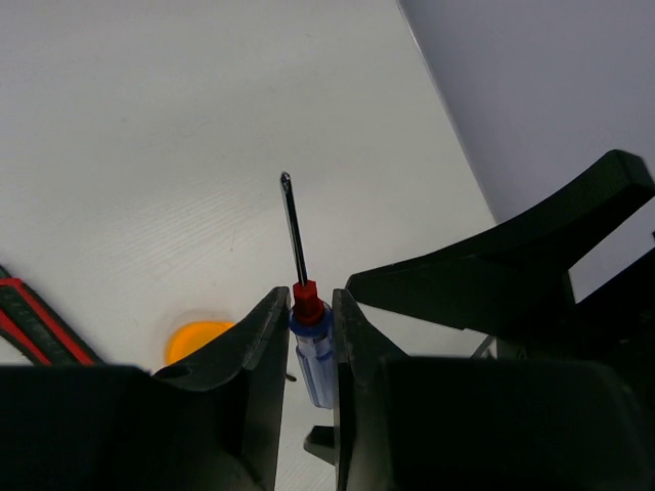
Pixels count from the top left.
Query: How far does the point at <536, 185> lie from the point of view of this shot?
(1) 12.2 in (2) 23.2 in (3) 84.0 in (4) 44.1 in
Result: (2) 23.2 in
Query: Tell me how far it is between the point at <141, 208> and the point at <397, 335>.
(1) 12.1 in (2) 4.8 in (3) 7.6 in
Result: (1) 12.1 in
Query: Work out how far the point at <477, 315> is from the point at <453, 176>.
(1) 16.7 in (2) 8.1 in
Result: (1) 16.7 in
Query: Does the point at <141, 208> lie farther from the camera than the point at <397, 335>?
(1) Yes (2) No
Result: (2) No
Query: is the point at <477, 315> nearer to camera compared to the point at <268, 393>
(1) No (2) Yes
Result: (1) No
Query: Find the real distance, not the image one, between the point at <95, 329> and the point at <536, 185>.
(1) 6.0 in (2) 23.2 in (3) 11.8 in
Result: (2) 23.2 in
